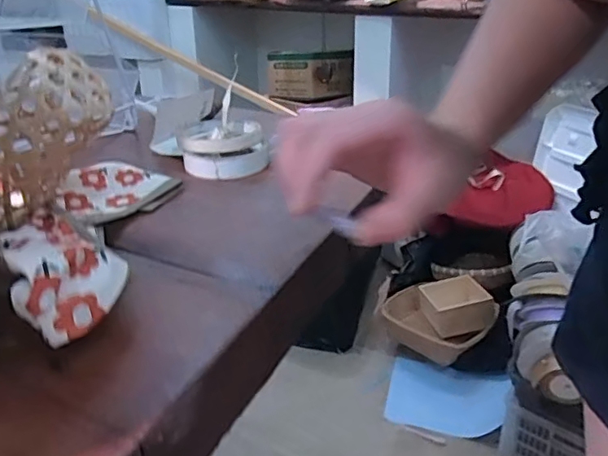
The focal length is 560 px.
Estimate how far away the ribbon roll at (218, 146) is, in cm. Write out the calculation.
Opposite edges: (179, 146), (269, 146)
Real span: about 9.3 cm
Span in the image = 269 - 179 = 90 px
Depth = focal length * real span / span in the image = 560 * 9.3 / 90 = 57.9 cm
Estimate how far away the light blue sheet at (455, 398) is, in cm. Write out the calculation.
Opposite edges: (387, 392), (506, 412)
Real span: about 29.3 cm
Span in the image = sqrt((506 - 387)^2 + (412 - 392)^2) = 121 px
Depth = focal length * real span / span in the image = 560 * 29.3 / 121 = 135.6 cm
